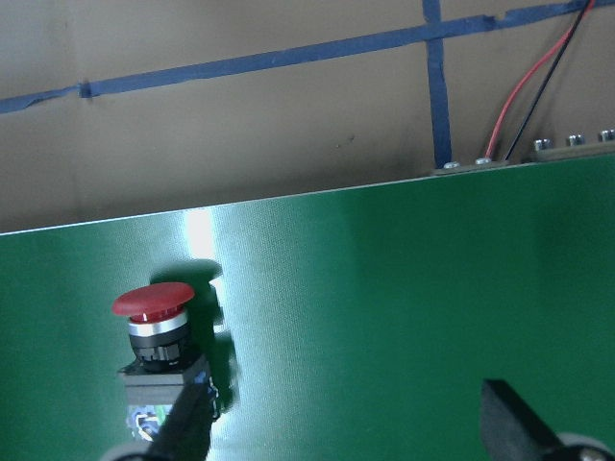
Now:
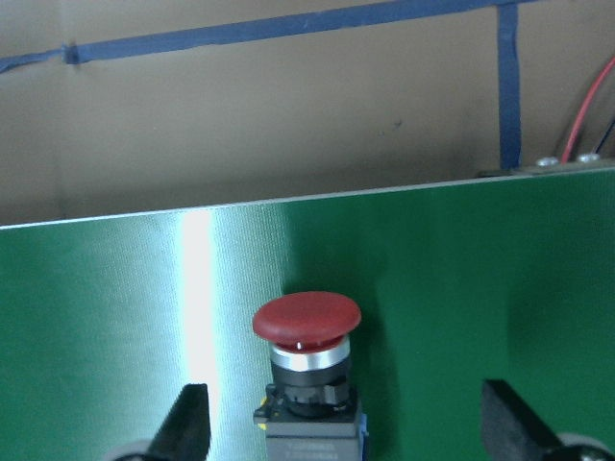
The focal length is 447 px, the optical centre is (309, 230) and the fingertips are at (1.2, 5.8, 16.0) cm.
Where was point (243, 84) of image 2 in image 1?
[224, 110]
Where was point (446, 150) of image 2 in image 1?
[391, 158]
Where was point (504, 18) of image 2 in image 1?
[432, 51]
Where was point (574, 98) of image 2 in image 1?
[492, 113]
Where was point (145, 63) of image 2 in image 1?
[145, 96]
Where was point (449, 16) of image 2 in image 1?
[388, 51]
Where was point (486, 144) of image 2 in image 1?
[423, 153]
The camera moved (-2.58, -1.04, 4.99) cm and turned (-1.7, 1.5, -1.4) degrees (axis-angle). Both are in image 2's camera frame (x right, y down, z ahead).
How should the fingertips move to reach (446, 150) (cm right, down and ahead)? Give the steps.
Same point in image 1: (391, 158)
Lens distortion: small
Without the rotation = (391, 158) rotated by (1.7, -1.5, 1.4) degrees = (381, 147)
Disparity in x = 381 - 446 = -65 px
Pixels from centre = 381 - 309 = 72 px
Depth = (focal length * move right - pixels from centre * move ahead) / disparity = (447 * (-2.58) - 72 * 4.99) / (-65) = (-1153.26 - 359.28) / (-65) = -1512.54 / (-65) = 23.3 cm
Right of the camera = (x - centre x) * depth / focal length = (446 - 309) * 23.3 / 447 = 7.1 cm
Down from the camera = (y - centre y) * depth / focal length = (150 - 230) * 23.3 / 447 = -4.2 cm
From the fingertips = (right, down, depth) - fingertips = (7.1, -4.2, 23.3) - (1.2, 5.8, 16.0) = (5.9, -10.0, 7.3) cm
Between the fingers? no
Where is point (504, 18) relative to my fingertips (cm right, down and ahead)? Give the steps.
Same point in image 1: (432, 51)
Lens distortion: small
Without the rotation = (432, 51) rotated by (1.7, -1.5, 1.4) degrees = (425, 40)
Disparity in x = 425 - 504 = -79 px
Pixels from centre = 425 - 309 = 116 px
Depth = (focal length * move right - pixels from centre * move ahead) / disparity = (447 * (-2.58) - 116 * 4.99) / (-79) = (-1153.26 - 578.84) / (-79) = -1732.1 / (-79) = 21.9 cm
Right of the camera = (x - centre x) * depth / focal length = (504 - 309) * 21.9 / 447 = 9.6 cm
Down from the camera = (y - centre y) * depth / focal length = (18 - 230) * 21.9 / 447 = -10.4 cm
From the fingertips = (right, down, depth) - fingertips = (9.6, -10.4, 21.9) - (1.2, 5.8, 16.0) = (8.4, -16.2, 5.9) cm
Between the fingers? no
